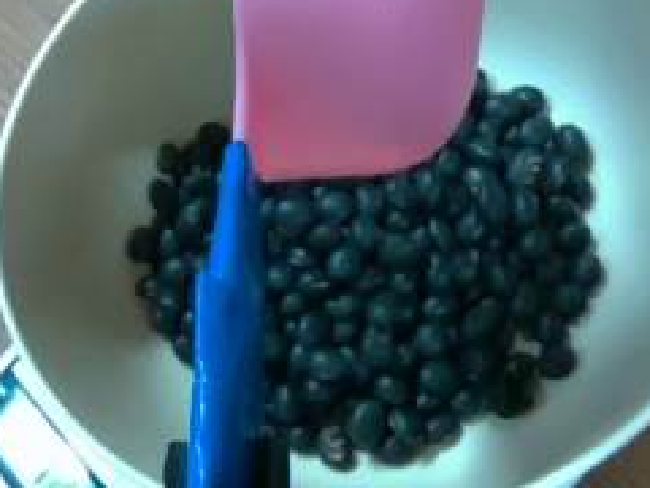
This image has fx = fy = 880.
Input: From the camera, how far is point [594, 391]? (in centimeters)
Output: Estimated at 20.6 centimeters.
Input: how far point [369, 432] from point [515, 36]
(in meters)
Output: Around 0.114 meters.
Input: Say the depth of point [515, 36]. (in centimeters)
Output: It's roughly 24.5 centimeters from the lens.
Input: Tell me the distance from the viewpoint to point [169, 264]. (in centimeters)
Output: It's roughly 23.8 centimeters from the lens.
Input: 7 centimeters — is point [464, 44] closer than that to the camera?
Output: no
